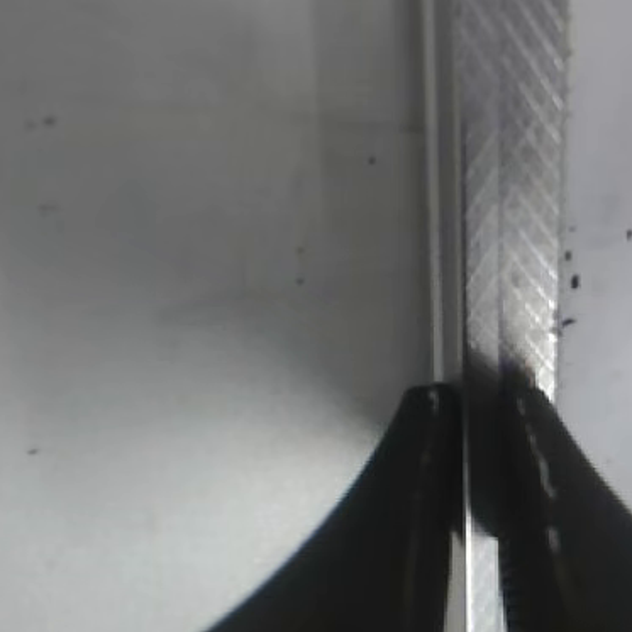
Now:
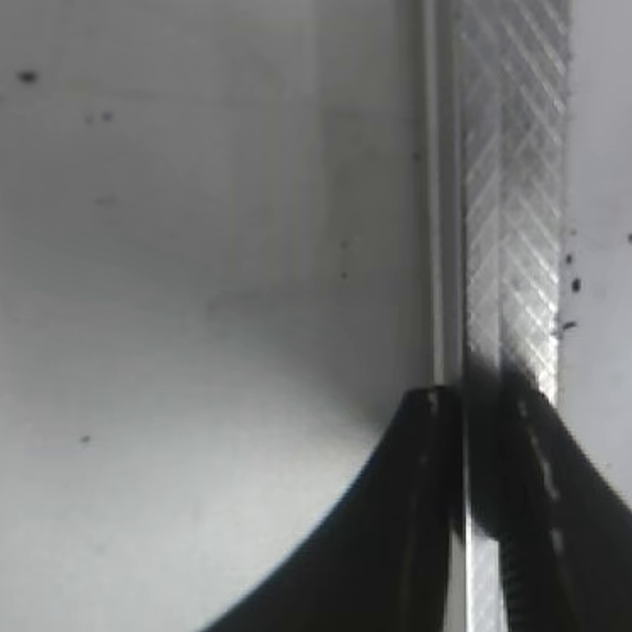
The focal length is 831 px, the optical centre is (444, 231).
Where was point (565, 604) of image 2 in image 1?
on the gripper
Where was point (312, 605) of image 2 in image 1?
on the gripper
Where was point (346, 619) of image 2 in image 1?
on the gripper
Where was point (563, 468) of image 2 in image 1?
on the gripper
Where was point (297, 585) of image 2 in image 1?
on the gripper
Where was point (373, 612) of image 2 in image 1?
on the gripper
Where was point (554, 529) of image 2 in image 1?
on the gripper
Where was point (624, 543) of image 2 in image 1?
on the gripper
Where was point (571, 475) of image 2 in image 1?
on the gripper
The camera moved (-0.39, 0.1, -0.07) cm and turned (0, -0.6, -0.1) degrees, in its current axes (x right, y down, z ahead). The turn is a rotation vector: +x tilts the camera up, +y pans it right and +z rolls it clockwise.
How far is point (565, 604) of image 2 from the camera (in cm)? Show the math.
Same point in image 1: it moves with the camera, so can't triangulate
Estimated depth ≈ 7.0 cm
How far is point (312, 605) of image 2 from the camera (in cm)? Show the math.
Same point in image 1: it moves with the camera, so can't triangulate
Estimated depth ≈ 6.9 cm
